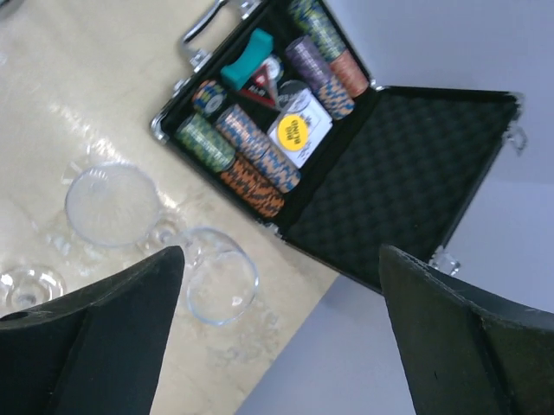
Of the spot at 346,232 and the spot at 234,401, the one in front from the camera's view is the spot at 346,232.
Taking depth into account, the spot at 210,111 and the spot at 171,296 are 329 mm apart.
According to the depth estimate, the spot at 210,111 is 419 mm from the camera.
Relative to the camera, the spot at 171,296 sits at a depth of 133 mm.
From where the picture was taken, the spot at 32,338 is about 60 mm away.
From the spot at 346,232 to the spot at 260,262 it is 152 mm.
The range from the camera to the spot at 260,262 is 522 mm.
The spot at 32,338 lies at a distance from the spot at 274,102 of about 440 mm.
